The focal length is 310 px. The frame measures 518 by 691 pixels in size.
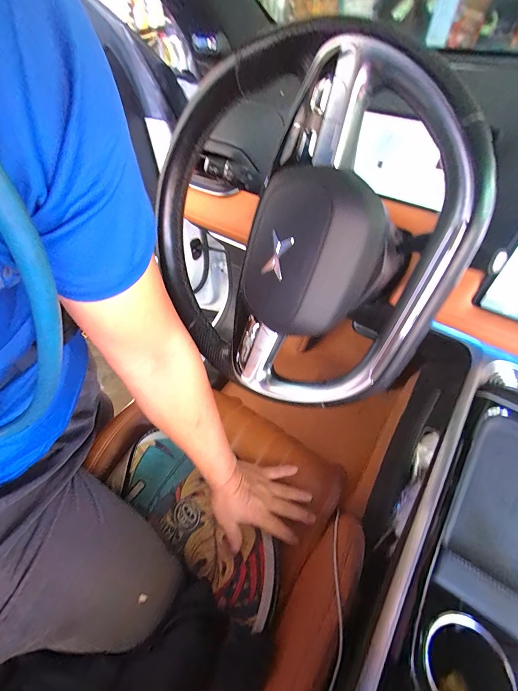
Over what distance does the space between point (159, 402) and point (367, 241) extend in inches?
11.39

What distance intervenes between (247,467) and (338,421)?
59.2cm

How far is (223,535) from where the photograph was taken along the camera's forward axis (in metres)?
0.497

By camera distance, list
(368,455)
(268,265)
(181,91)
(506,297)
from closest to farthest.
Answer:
(268,265) → (506,297) → (181,91) → (368,455)

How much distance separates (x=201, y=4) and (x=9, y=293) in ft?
2.122

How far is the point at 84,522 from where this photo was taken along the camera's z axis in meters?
0.428

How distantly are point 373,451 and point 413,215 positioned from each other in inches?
28.98

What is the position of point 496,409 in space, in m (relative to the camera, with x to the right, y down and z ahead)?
(0.314, 0.085, 0.403)

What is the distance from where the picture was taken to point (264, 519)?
47.3 cm

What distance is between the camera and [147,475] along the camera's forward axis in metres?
0.561

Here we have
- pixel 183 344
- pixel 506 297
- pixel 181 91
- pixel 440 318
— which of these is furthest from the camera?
pixel 181 91

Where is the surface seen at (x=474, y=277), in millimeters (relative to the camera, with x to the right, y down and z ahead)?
(258, -82, 365)

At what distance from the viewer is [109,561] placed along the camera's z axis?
431mm

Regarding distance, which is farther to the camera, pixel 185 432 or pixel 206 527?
pixel 206 527

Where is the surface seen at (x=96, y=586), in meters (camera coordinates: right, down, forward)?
(-0.222, 0.329, 0.416)

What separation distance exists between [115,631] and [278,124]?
2.562ft

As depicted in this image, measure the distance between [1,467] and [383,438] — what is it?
0.927 metres

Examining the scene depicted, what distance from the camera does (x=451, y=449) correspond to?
1.343ft

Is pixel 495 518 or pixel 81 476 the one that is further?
pixel 81 476

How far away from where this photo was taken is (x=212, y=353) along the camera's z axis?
42.9 cm

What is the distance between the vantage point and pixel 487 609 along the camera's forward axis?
33.2 centimetres

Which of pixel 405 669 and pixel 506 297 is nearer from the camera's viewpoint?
pixel 405 669

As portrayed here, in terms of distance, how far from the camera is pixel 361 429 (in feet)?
3.242
